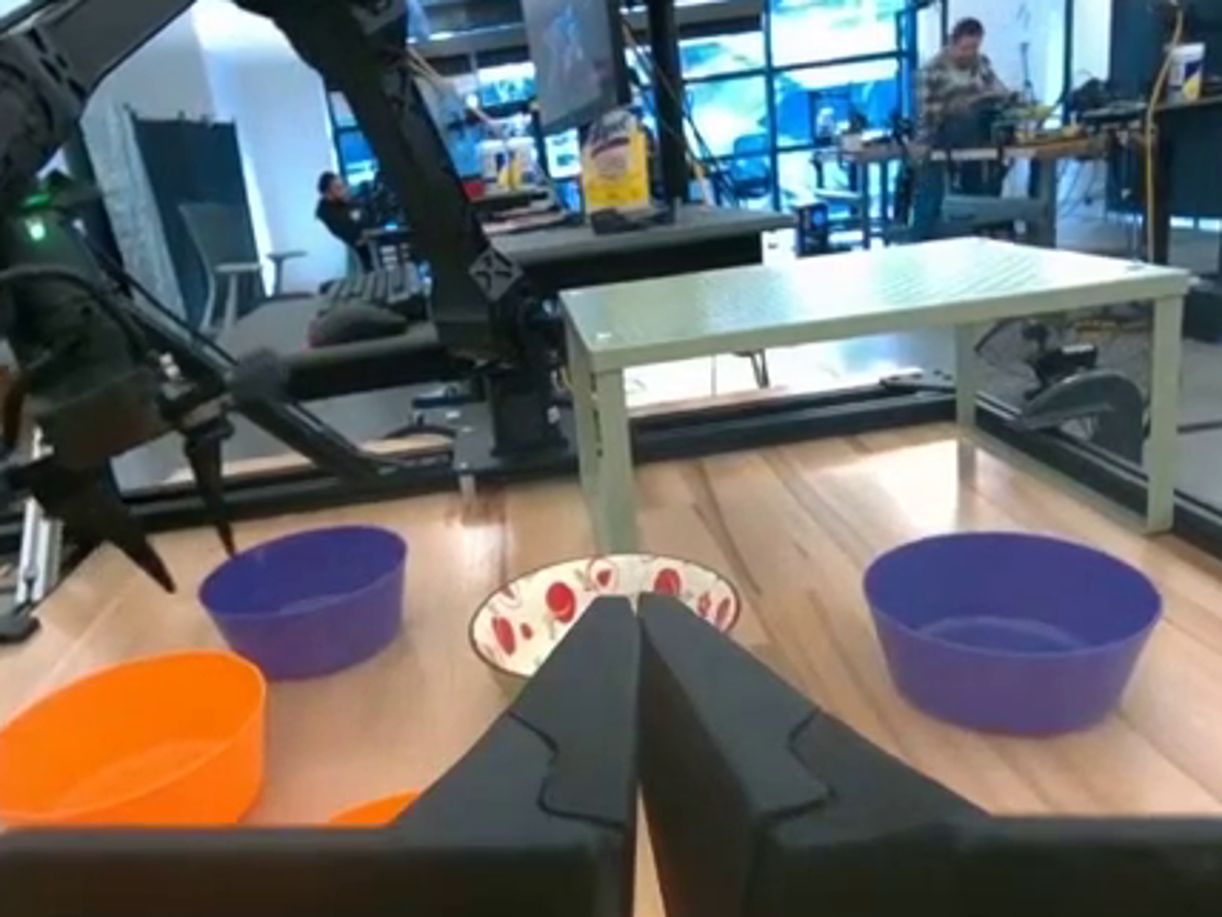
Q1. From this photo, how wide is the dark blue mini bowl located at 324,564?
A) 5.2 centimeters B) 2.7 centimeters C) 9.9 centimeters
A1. C

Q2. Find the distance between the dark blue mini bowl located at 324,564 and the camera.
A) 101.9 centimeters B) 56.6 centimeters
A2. B

